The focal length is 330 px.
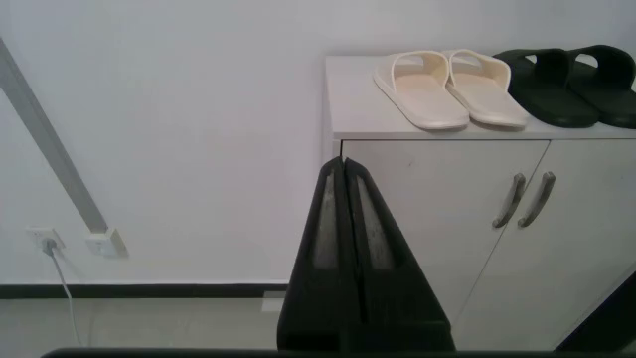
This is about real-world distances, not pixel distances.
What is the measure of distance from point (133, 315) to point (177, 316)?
110mm

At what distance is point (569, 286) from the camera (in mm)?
474

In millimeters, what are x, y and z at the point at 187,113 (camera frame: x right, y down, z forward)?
(-211, -112, 535)

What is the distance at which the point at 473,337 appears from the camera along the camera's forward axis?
0.576 metres

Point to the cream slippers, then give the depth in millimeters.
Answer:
[451,89], 354 millimeters

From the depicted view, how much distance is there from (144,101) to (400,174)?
427mm

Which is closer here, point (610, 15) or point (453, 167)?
point (453, 167)

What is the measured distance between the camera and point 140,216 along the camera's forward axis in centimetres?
66.8

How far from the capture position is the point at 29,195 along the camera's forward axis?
24.72 inches

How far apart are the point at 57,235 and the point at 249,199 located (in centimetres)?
44.3

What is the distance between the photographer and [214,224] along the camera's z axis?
0.687 m

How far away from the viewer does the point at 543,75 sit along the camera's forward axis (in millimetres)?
377

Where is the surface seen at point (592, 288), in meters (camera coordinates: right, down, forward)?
(0.423, 0.163, 0.479)

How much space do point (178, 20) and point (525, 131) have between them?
45.8 cm

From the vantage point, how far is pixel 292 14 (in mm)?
456

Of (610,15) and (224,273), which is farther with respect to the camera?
(224,273)

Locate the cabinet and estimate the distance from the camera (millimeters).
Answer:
(436, 239), 396 millimeters

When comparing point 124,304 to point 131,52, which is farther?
point 124,304

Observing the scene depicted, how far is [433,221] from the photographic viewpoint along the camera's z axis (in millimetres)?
375
